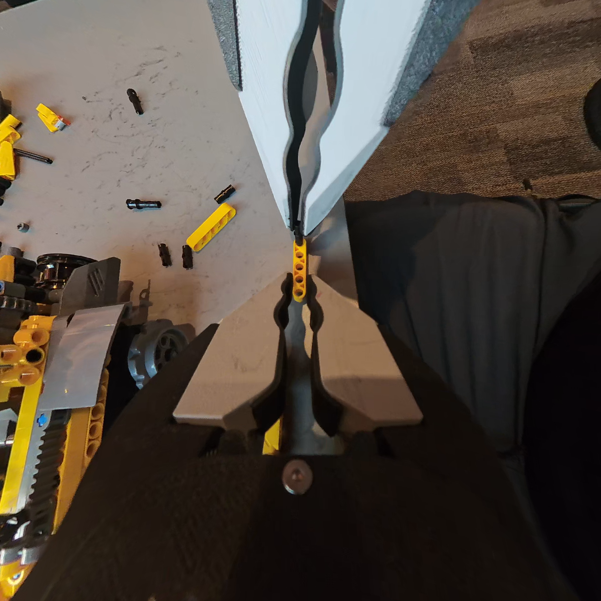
Q1. How far is the spot at (x=1, y=456) from where the picture was taken? In m, please.
A1. That's 0.109 metres.

Q2. The spot at (x=148, y=199): how much farther than the spot at (x=87, y=375)? In m, please.
A2. Depth difference is 0.098 metres.

Q3. Is it the case that the spot at (x=412, y=269) is closer to the camera than the spot at (x=598, y=490)? Reply YES or NO.
A3. NO.

Q4. Looking at this photo, what's the depth of the spot at (x=510, y=131)? In m, please.
A4. The depth is 0.891 metres.

Q5. Compute the depth of the spot at (x=521, y=26) in camera coordinates. In m, please.
A5. Somewhere near 0.988 metres.

Q6. what's the real distance the spot at (x=521, y=26) to the spot at (x=87, y=375)
In m, please.
A6. That's roughly 1.705 metres.

